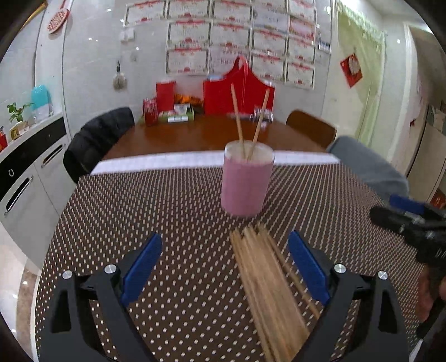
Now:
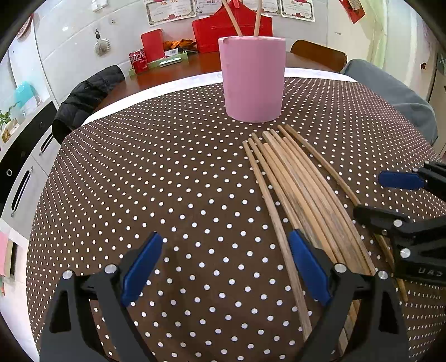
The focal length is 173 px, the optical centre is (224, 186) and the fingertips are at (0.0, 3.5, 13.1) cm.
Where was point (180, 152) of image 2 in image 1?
[184, 232]
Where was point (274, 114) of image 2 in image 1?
[256, 211]
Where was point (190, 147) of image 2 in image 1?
[190, 230]
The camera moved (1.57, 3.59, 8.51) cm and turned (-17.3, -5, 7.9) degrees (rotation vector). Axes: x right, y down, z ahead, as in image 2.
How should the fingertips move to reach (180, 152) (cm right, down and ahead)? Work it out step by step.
Same point in image 1: (184, 232)
Lens distortion: too large to triangulate
Estimated depth ≈ 17.4 cm
Right of the camera ≈ -4.6 cm
Down from the camera ≈ -3.6 cm
Offset = (right, down, depth) − fingertips = (-4.6, -3.6, 17.4) − (0.0, 3.5, 13.1) = (-4.6, -7.1, 4.3) cm
If I closed now, would that point be between the fingertips? no
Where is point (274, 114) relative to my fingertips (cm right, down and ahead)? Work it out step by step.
Same point in image 1: (256, 211)
Lens distortion: too large to triangulate
Estimated depth ≈ 19.3 cm
Right of the camera ≈ 6.2 cm
Down from the camera ≈ -8.8 cm
Offset = (right, down, depth) − fingertips = (6.2, -8.8, 19.3) − (0.0, 3.5, 13.1) = (6.2, -12.3, 6.2) cm
If I closed now, would that point be between the fingertips? no
